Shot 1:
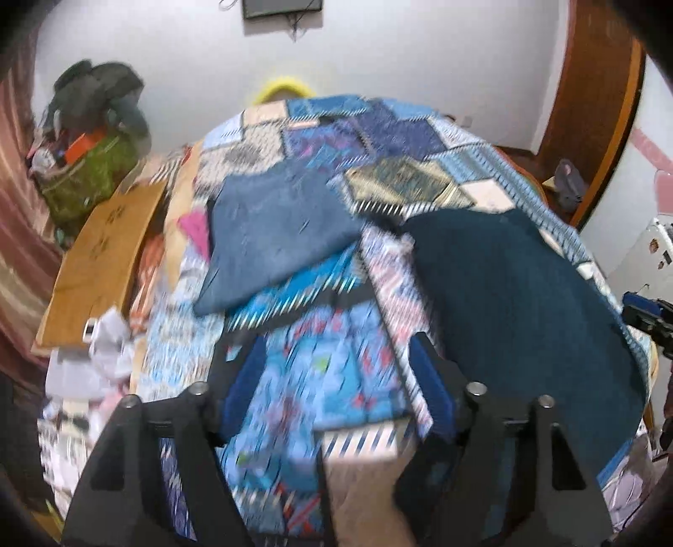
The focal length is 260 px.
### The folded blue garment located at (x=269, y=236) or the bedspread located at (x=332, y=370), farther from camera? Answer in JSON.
{"value": "folded blue garment"}

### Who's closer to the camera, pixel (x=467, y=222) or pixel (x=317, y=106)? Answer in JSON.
{"value": "pixel (x=467, y=222)"}

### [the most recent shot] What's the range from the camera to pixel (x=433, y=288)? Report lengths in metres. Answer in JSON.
{"value_m": 0.231}

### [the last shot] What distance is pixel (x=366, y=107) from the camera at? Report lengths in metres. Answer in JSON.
{"value_m": 0.665}

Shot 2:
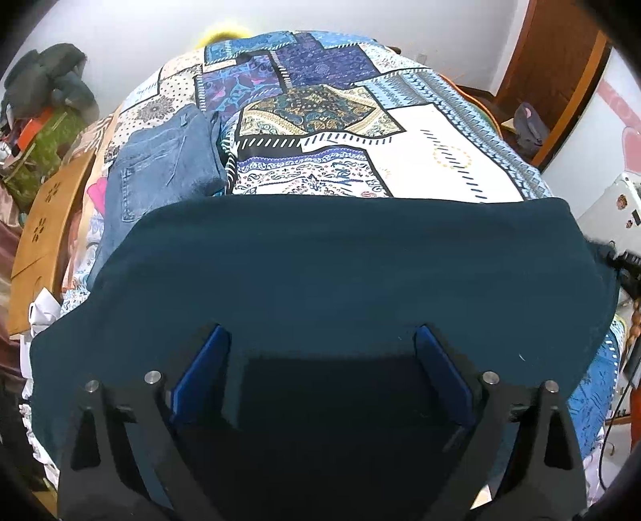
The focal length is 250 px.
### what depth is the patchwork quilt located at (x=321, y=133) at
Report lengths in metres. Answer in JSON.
{"value_m": 0.293}

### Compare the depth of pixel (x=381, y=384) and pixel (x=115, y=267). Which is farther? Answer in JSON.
{"value": "pixel (x=115, y=267)"}

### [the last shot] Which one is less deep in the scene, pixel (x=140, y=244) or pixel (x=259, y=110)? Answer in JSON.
{"value": "pixel (x=140, y=244)"}

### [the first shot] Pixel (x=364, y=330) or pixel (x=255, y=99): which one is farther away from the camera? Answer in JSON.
{"value": "pixel (x=255, y=99)"}

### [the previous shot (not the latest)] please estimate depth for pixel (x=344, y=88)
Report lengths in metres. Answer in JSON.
{"value_m": 1.233}

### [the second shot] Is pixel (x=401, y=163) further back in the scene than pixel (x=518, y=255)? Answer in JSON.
{"value": true}

